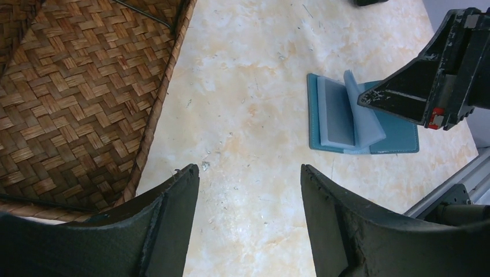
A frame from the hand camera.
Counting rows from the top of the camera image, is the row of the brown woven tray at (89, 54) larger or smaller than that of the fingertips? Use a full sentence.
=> The row number is smaller for the brown woven tray at (89, 54).
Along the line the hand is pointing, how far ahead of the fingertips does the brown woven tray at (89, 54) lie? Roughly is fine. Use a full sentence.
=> The forward offset of the brown woven tray at (89, 54) from the gripper's fingertips along the gripper's axis is 11 cm.
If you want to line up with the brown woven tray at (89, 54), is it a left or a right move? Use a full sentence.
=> The brown woven tray at (89, 54) is positioned to the gripper's left.
